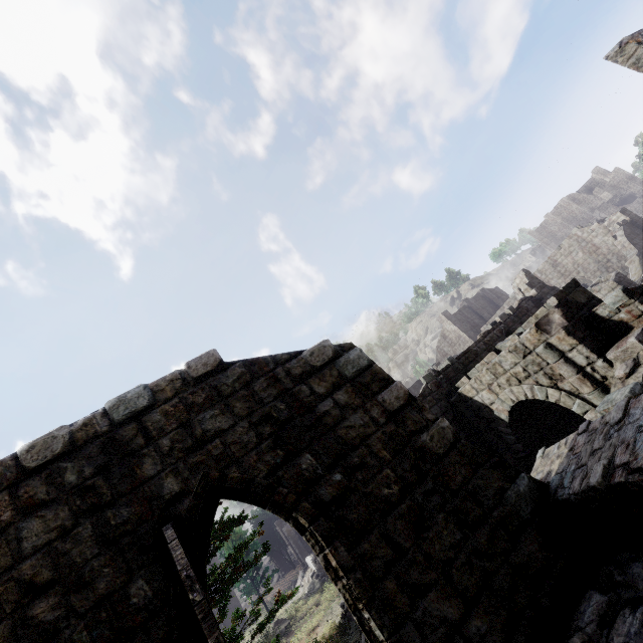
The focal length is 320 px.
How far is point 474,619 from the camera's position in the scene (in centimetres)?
407

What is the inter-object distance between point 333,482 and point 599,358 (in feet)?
23.9

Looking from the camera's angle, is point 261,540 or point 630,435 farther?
point 261,540

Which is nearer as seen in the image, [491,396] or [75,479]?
[75,479]

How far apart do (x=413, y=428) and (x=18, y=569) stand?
5.51 metres

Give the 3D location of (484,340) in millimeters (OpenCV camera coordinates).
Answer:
(7566, 861, 14898)

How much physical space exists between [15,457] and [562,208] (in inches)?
4012

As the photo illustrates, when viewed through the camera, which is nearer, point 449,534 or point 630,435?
point 630,435

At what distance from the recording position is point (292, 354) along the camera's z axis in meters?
5.95

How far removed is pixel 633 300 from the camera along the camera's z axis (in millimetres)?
7387

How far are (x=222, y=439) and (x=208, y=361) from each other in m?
1.37

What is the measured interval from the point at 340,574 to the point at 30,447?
462 centimetres

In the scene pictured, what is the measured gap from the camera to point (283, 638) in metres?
19.4

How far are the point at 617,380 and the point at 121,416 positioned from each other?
978 centimetres

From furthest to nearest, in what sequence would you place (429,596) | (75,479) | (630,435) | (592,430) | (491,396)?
(491,396) > (592,430) > (75,479) > (429,596) > (630,435)

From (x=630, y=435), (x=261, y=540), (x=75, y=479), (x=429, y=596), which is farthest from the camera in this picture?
(x=261, y=540)

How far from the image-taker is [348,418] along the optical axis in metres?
5.37

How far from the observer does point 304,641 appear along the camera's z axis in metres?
16.4

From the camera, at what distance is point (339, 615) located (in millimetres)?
16109

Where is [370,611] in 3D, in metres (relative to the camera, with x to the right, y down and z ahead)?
(0.61, 3.63, 4.02)

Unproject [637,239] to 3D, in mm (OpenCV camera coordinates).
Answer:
(23004, -5961, 23406)

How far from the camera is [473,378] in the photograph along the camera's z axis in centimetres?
1129

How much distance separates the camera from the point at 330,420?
5.31 m
